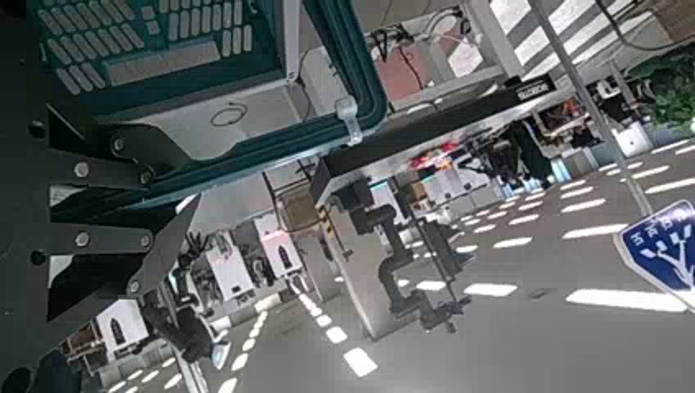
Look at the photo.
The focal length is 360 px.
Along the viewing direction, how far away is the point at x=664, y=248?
1.649 metres
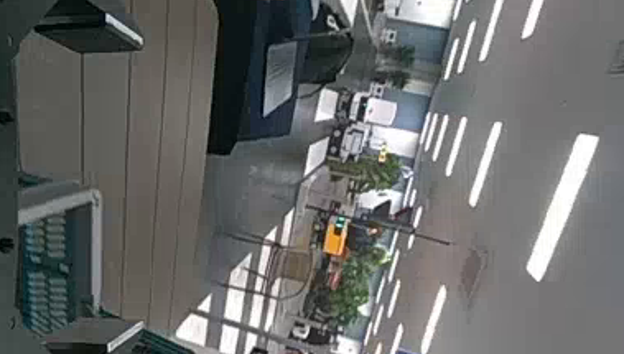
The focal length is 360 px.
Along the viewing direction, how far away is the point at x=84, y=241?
0.324 metres
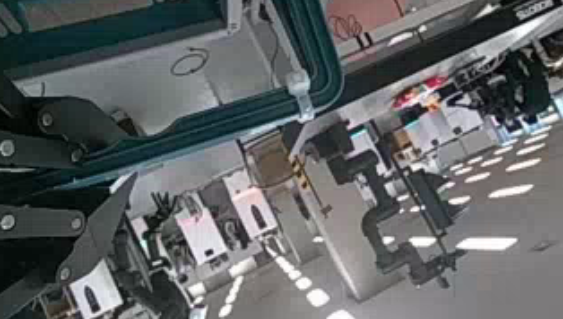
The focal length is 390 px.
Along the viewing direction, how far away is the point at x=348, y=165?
1.740 metres
